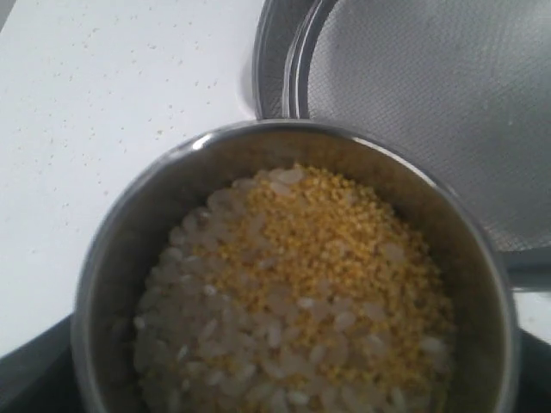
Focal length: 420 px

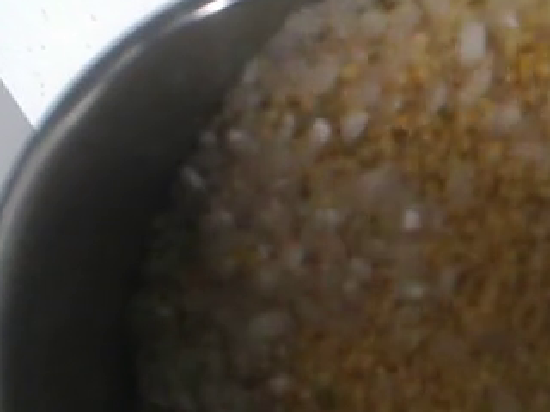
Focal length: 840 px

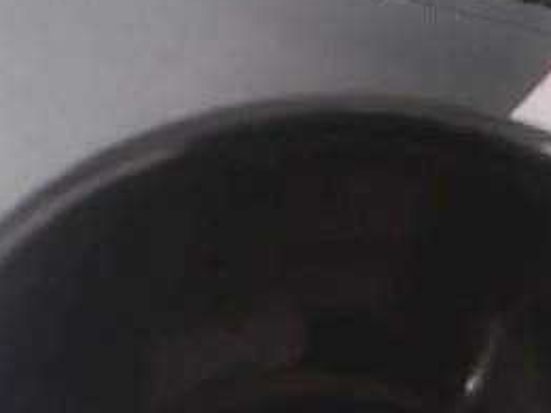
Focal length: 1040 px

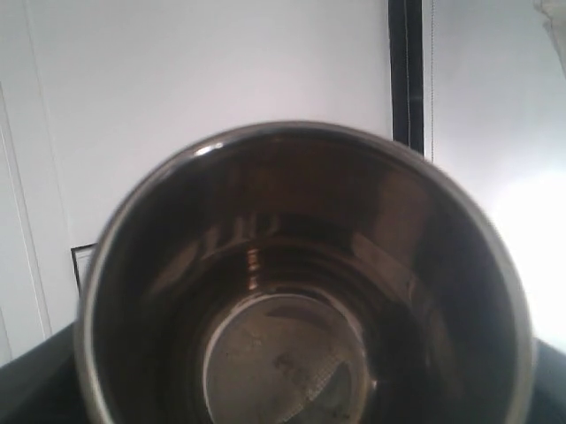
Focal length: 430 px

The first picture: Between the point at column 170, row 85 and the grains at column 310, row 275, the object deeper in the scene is the point at column 170, row 85.
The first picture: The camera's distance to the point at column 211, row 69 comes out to 30 cm.
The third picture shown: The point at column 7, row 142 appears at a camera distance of 101 cm.
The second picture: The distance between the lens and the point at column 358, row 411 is 8 cm.
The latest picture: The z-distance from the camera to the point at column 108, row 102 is 74 cm.
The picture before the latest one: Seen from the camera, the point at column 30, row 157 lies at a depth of 102 cm.
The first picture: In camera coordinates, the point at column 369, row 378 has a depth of 7 cm.
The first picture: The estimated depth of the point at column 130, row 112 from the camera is 34 cm.
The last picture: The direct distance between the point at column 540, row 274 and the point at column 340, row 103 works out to 65 cm.
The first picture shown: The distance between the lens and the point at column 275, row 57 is 22 cm.
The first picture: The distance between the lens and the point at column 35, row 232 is 38 cm.
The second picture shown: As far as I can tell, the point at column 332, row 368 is 8 cm from the camera.
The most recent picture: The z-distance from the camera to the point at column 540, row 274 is 107 cm.
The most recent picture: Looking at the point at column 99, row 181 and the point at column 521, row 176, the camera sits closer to the point at column 99, row 181.
